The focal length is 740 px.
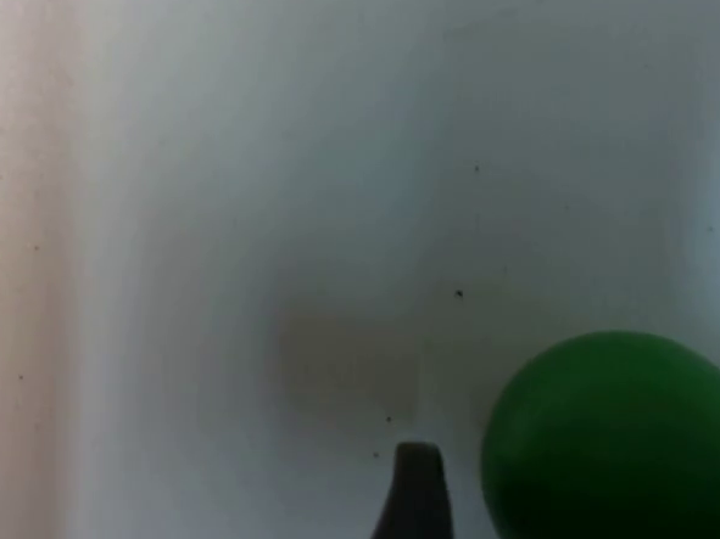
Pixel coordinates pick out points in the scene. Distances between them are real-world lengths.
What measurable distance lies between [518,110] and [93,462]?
4.52 inches

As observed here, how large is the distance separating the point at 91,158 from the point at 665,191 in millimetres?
112

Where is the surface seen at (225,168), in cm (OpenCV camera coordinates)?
(-2.7, -2.0, 15.0)

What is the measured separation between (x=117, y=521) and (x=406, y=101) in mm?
108

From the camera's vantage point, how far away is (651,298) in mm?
139

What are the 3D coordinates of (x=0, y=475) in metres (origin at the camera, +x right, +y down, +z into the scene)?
(-0.080, 0.046, 0.164)

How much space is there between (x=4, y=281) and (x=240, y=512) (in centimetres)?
7.1

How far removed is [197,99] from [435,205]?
0.052 meters

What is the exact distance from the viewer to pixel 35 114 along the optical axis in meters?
0.155

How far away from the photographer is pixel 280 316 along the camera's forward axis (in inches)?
5.94

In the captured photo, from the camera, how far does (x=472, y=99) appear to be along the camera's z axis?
14.2 centimetres

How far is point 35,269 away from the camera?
15.8 cm

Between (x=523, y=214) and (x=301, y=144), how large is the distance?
0.045 meters

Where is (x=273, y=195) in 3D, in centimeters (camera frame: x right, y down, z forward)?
(-1.7, -1.5, 14.9)

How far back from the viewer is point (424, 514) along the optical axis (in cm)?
9.2

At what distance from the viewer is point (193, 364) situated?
155 mm

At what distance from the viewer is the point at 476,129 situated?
14.2 centimetres

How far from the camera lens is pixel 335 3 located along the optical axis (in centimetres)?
14.4
